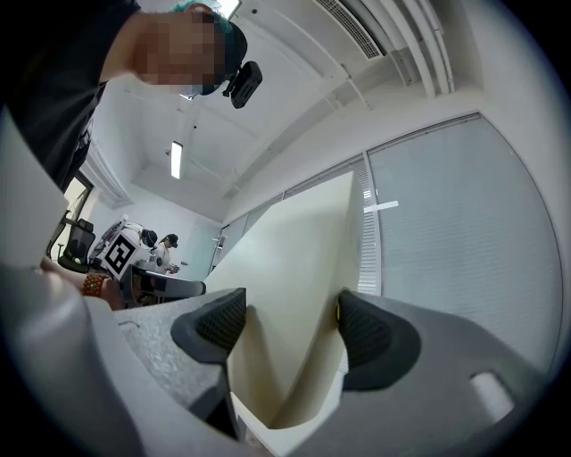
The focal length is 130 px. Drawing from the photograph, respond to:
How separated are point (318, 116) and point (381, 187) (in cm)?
182.8

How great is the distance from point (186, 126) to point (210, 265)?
3606 mm

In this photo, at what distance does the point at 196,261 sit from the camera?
11.157 ft

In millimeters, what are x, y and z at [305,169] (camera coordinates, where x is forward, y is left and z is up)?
(1701, -248, 742)

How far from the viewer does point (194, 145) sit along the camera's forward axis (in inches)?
97.31

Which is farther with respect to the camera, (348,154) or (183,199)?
(183,199)

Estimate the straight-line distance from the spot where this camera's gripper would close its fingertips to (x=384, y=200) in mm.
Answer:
1015

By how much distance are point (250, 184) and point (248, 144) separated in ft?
3.624

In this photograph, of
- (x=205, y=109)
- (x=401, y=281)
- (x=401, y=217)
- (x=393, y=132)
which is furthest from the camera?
(x=205, y=109)

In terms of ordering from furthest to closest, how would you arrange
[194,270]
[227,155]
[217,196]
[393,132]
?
[217,196]
[194,270]
[227,155]
[393,132]

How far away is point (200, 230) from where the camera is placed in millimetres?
3727

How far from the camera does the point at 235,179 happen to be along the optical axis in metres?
3.368

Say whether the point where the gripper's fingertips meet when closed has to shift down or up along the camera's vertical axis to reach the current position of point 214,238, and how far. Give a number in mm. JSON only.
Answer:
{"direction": "down", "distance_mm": 375}

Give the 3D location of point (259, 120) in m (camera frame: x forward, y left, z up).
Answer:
(1.996, 0.485, 1.847)

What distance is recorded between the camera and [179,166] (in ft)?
7.508

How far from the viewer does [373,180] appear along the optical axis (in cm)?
92.9

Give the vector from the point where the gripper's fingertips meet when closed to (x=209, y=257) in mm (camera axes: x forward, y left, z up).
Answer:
(3559, 2318, -917)

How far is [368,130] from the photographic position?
1.112 metres

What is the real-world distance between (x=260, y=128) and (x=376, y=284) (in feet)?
9.155

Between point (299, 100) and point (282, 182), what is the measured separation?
133.1 cm

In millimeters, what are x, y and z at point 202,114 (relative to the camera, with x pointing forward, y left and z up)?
(1815, 1553, 2028)

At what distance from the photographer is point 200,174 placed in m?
3.492

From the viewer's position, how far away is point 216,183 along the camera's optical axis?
3.895 m

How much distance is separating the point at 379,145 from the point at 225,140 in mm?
2789

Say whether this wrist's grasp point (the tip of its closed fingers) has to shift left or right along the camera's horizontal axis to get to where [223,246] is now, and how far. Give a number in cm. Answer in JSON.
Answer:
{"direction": "left", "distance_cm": 159.3}

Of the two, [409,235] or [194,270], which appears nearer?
[409,235]

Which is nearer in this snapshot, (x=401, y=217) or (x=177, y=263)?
(x=401, y=217)
